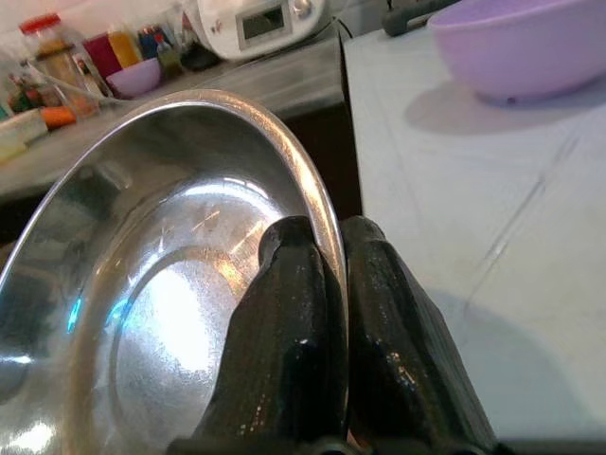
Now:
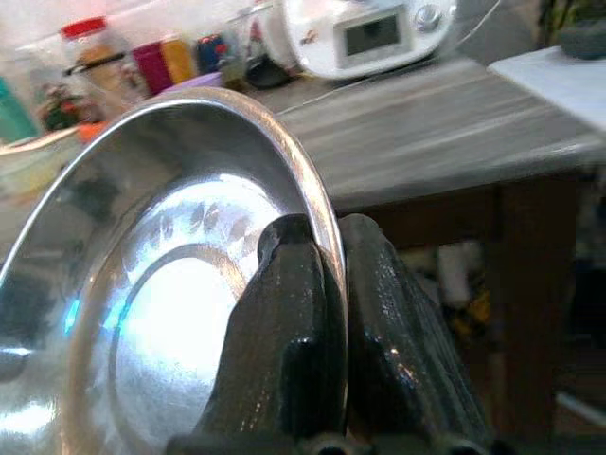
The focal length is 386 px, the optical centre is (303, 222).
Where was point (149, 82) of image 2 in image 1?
[99, 69]
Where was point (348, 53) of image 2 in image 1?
[246, 37]
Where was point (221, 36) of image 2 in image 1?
[158, 26]
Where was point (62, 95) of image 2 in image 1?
[26, 83]
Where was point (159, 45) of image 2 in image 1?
[106, 35]
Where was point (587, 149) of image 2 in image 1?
[331, 96]
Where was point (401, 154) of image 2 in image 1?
hidden
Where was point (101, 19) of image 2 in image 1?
[54, 14]
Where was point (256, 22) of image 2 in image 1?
[185, 12]
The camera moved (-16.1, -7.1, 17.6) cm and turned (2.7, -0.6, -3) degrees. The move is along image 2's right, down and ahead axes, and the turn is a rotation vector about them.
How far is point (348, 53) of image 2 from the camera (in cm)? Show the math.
Same point in image 1: (246, 37)
Lens distortion: small
Corrected for the turn = (246, 37) rotated by (-2.7, 0.6, 3) degrees = (260, 57)
Shift in x = 260 - 348 = -88 px
Pixels from centre = 260 - 303 = -43 px
Depth = (focal length * move right - pixels from centre * move ahead) / shift = (386 * (-16.1) - (-43) * 17.6) / (-88) = (-6214.6 - (-756.8)) / (-88) = -5457.8 / (-88) = 62.0 cm
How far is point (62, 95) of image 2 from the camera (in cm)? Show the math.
Same point in image 1: (26, 83)
Lens distortion: small
Corrected for the turn = (26, 83) rotated by (-2.7, 0.6, 3) degrees = (44, 90)
Shift in x = 44 - 62 = -18 px
Pixels from centre = 44 - 303 = -259 px
Depth = (focal length * move right - pixels from centre * move ahead) / shift = (386 * (-16.1) - (-259) * 17.6) / (-18) = (-6214.6 - (-4558.4)) / (-18) = -1656.2 / (-18) = 92.0 cm
